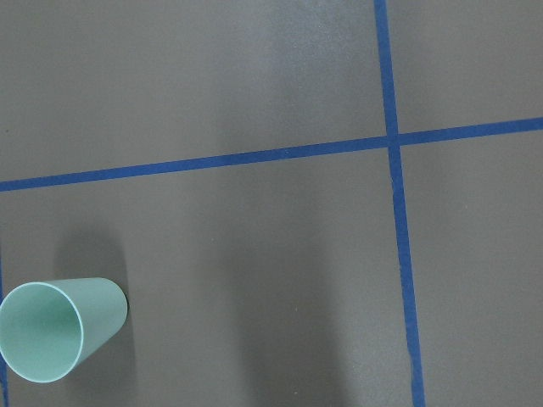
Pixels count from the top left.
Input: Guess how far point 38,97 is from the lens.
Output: Point 38,97 sits about 15.6 in away.
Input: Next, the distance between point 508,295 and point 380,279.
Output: Looks like 4.1 in.
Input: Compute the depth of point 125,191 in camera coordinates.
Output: 14.9 in.
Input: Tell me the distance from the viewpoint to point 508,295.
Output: 12.7 in or so.
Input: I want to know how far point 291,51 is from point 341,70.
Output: ~1.9 in
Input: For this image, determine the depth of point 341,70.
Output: The depth is 13.7 in.
